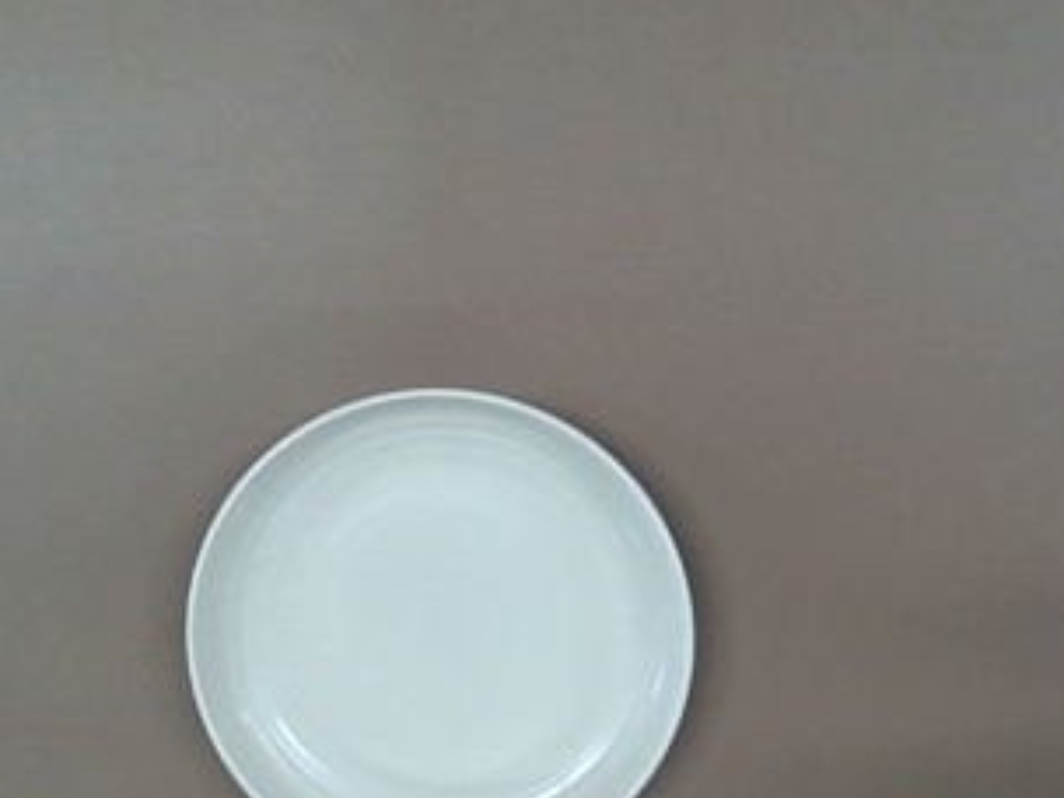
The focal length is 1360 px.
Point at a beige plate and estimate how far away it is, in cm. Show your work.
Location: (442, 635)
Opposite edges: (187, 637), (694, 637)
Span in the image = 694 - 187 = 507 px
Physical span ≈ 20.0 cm
Distance from the camera = focal length × physical span / span in the image = 1360 × 20.0 / 507 = 53.6 cm
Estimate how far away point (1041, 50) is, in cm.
50.9
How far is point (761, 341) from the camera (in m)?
0.530
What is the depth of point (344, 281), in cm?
53.0
